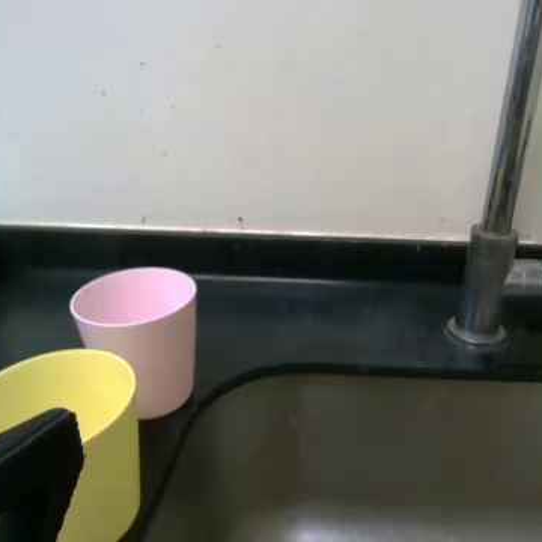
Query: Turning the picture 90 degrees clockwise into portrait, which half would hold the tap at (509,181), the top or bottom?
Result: Bottom.
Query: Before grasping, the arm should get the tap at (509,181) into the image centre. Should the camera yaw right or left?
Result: Right.
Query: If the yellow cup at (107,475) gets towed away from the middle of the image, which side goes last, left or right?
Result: Right.
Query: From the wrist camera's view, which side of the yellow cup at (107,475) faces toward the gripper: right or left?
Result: Right.
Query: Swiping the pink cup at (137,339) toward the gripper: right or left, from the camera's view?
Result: Right.
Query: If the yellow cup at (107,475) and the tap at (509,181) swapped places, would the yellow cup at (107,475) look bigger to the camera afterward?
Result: No.
